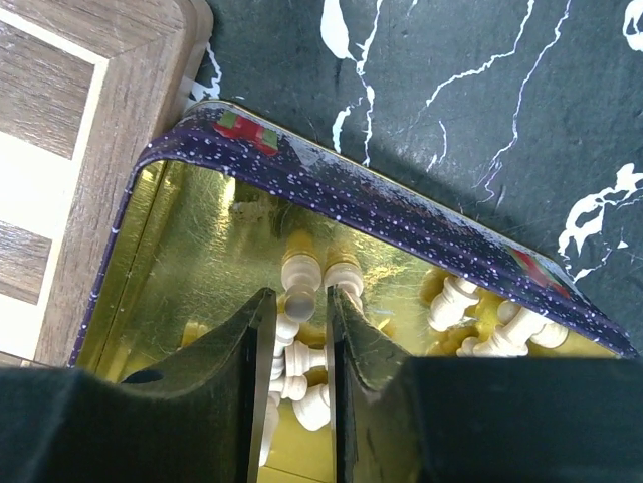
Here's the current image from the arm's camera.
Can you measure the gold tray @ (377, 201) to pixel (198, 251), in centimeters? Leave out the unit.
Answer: 7.8
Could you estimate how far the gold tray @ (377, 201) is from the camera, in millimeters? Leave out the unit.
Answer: 130
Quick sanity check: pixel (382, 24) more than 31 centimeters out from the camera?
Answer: No.
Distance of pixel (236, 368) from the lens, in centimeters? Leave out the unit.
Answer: 8.7
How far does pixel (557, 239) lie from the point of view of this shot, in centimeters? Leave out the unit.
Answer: 17.9
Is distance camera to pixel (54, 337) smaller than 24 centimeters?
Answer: Yes.
